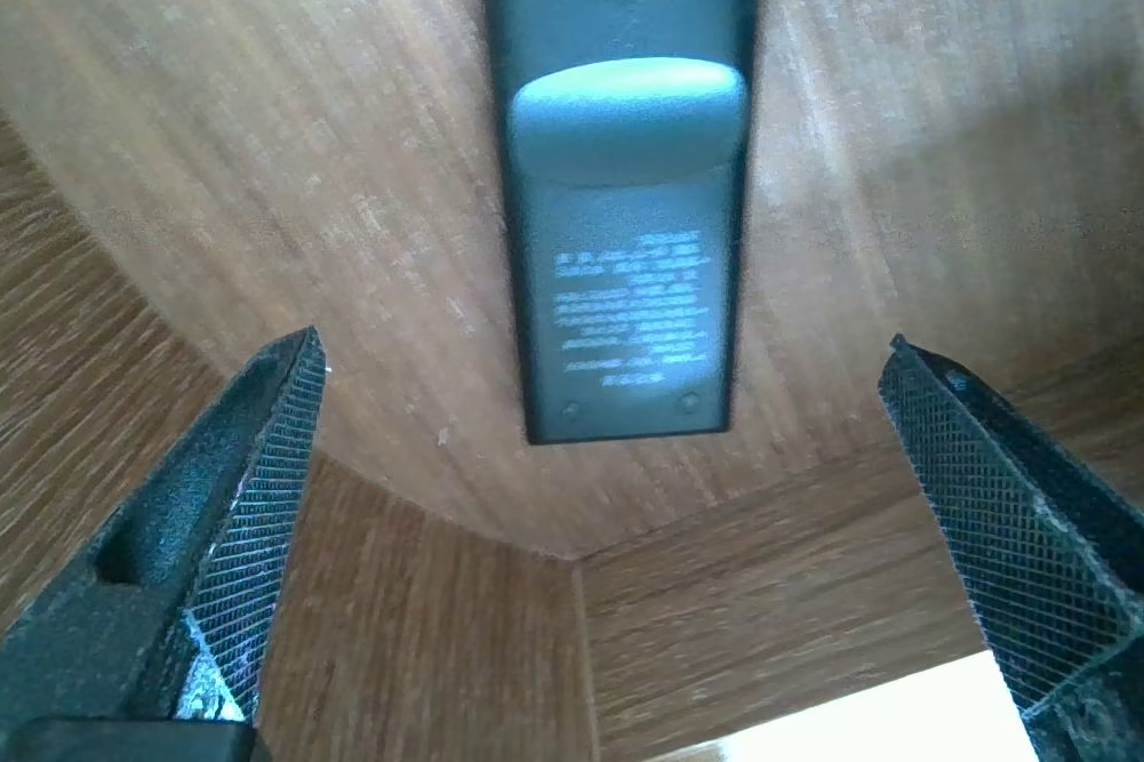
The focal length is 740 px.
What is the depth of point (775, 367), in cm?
19.2
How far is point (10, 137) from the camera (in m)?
0.153
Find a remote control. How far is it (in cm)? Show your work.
Pixel: (626, 245)
Endpoints: (505, 201), (743, 201)
Span in the image = 743 - 505 = 238 px
True span ≈ 5.0 cm
Distance from the camera = focal length × true span / span in the image = 740 × 5.0 / 238 = 15.5 cm
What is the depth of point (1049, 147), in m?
0.159
